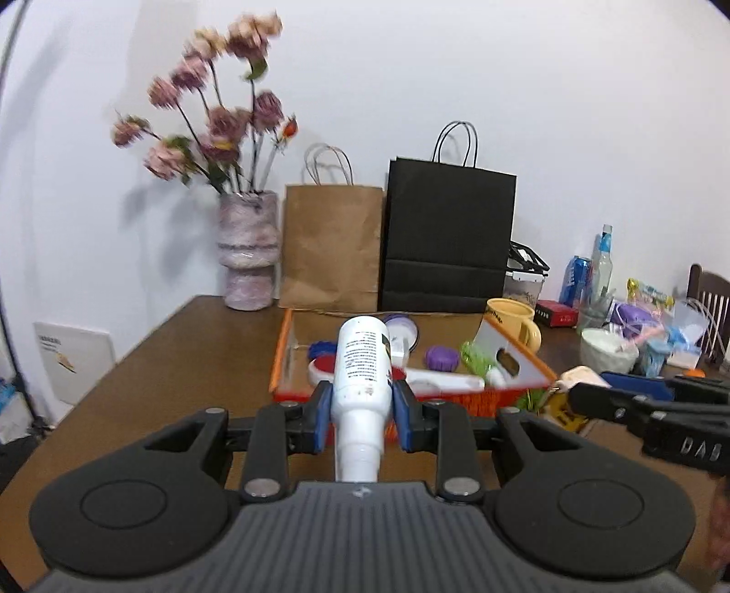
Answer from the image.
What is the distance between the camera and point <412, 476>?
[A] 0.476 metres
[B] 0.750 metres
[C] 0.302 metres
C
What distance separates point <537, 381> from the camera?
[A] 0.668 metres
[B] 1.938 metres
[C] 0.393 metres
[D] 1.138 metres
C
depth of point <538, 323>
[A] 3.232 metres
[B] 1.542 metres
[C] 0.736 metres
C
